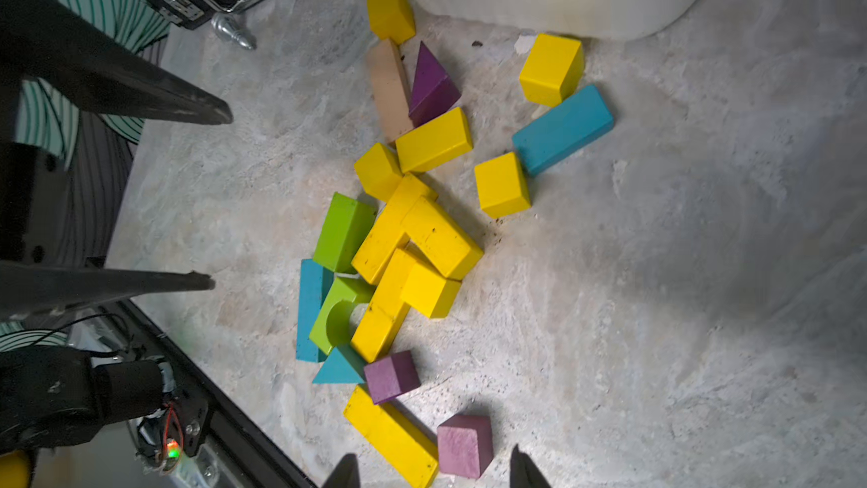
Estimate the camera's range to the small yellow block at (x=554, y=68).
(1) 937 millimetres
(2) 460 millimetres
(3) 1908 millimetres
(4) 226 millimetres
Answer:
(4)
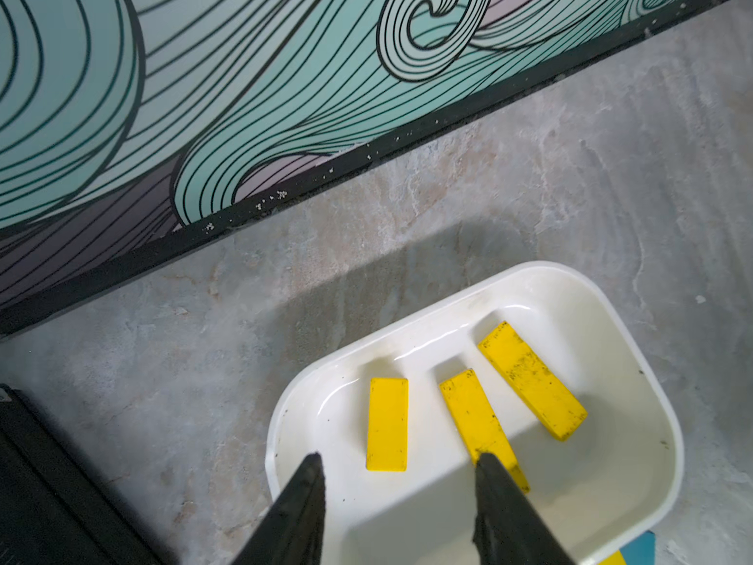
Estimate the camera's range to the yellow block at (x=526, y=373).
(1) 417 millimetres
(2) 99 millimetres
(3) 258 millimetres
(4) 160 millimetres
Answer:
(3)
